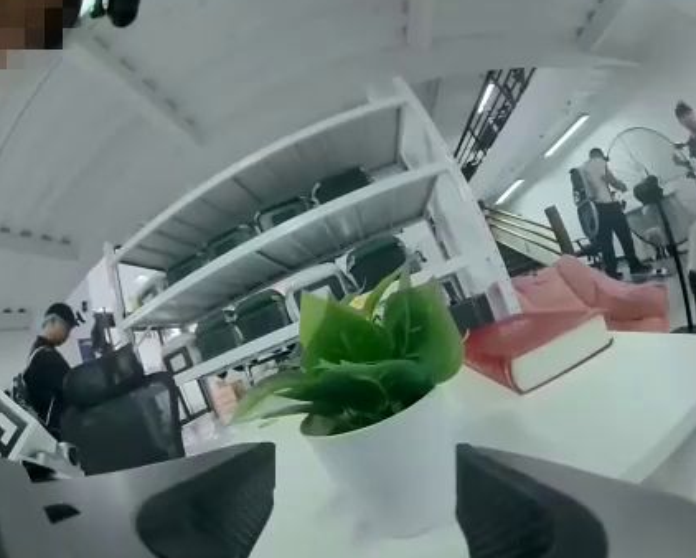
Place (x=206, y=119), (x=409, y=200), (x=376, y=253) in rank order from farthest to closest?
(x=206, y=119), (x=409, y=200), (x=376, y=253)

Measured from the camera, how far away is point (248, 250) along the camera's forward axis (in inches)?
44.35

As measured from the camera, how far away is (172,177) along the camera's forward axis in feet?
6.916

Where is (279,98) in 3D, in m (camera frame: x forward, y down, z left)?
(1.944, -1.565, 0.584)

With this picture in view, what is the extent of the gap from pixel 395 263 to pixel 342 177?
1.689 feet

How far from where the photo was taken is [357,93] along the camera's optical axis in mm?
1991

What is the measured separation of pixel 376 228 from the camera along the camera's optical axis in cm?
160.8

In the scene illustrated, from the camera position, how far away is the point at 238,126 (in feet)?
6.542

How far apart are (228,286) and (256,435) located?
1.157 m

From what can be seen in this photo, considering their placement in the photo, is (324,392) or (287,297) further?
(287,297)

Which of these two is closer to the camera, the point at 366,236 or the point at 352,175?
the point at 352,175

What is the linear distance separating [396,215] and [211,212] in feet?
3.694

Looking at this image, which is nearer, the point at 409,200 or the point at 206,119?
the point at 409,200

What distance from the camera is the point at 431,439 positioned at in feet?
0.421

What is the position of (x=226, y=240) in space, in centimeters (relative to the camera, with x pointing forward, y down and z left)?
(130.4, -22.4, 65.6)

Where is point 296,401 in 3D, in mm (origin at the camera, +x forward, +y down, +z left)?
(114, 61, 27)

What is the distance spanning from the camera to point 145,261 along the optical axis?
1532 mm

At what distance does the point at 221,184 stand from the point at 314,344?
1413mm

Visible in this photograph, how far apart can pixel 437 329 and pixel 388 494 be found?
0.356 feet

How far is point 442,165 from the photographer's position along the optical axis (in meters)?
1.060

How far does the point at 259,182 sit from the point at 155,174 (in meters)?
1.472

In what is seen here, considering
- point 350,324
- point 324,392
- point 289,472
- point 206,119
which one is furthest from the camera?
point 206,119

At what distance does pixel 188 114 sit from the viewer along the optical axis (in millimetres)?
1727
